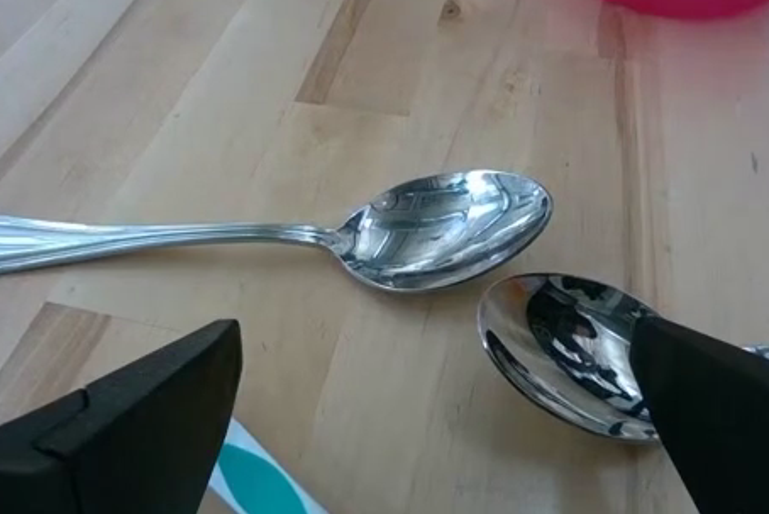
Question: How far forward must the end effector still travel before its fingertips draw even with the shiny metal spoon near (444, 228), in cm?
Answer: 4.7 cm

